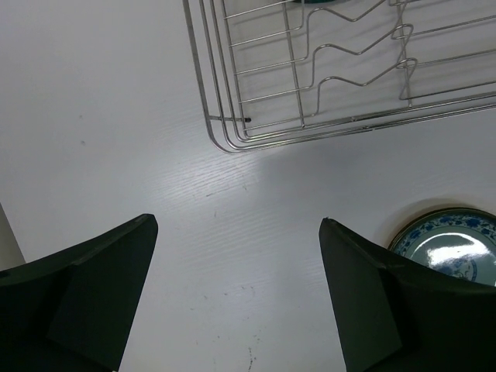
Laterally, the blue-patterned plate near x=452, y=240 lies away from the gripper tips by 9 in to the right.
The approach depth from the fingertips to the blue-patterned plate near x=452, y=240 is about 3 in.
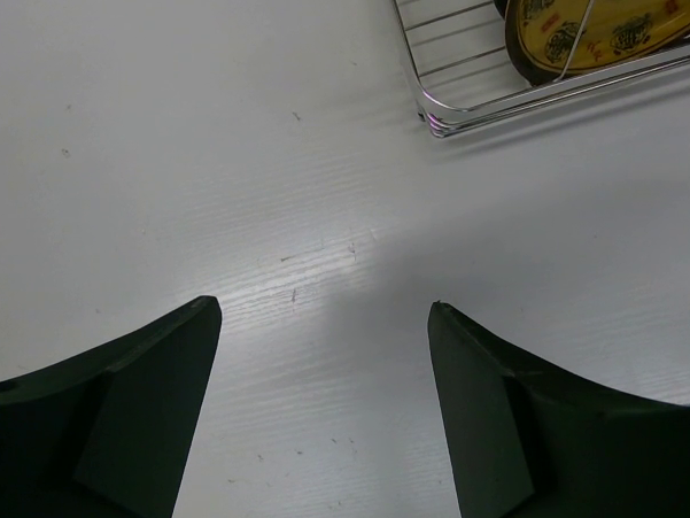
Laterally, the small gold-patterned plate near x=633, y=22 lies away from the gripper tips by 7 in to the right.
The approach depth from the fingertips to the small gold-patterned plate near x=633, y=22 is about 7 in.
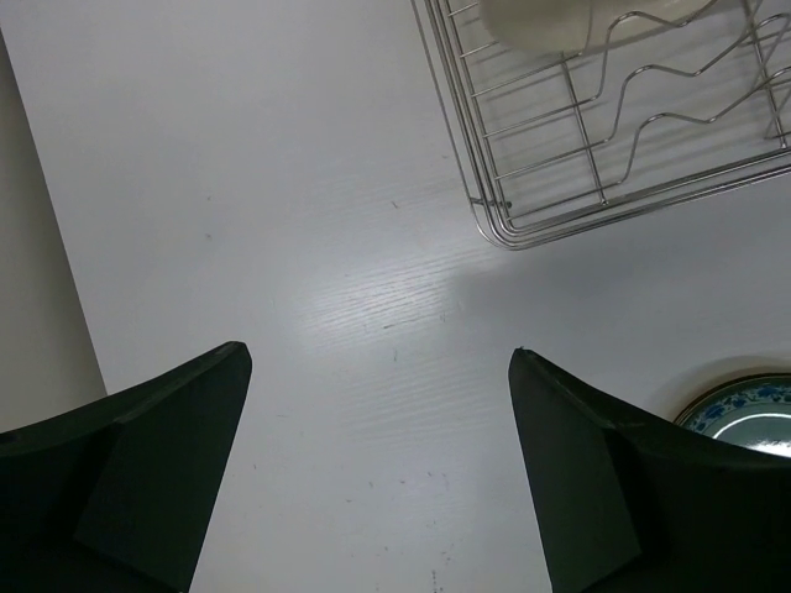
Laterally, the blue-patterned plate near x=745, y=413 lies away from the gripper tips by 10 in to the right.
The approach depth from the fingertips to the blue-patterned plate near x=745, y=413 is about 3 in.
